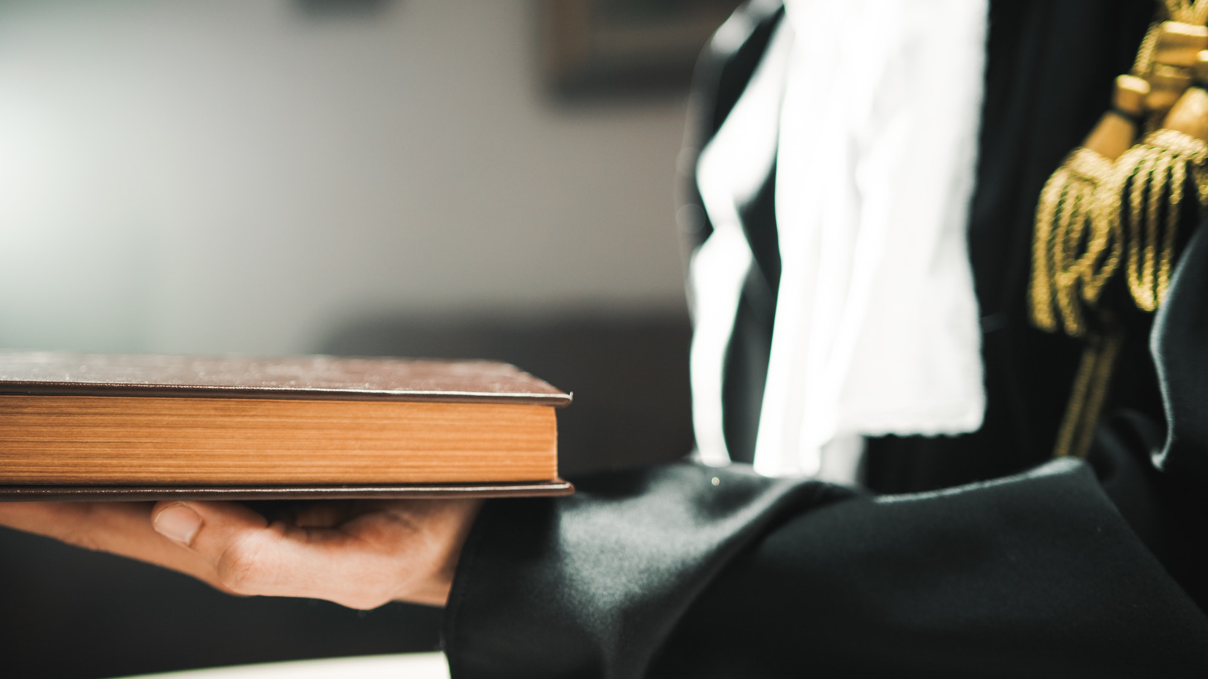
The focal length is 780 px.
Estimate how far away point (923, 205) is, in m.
0.381
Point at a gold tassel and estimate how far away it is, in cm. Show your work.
Position in the image: (1077, 218)
Edges: (1046, 329), (1150, 32)
Size in pixels = √((1150 − 1046)² + (329 − 32)²) = 315 px
Actual size ≈ 12.5 cm
Distance from the camera = focal length × actual size / size in pixels = 780 × 12.5 / 315 = 31.0 cm
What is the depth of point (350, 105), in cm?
44.7
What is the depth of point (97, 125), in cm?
40.3
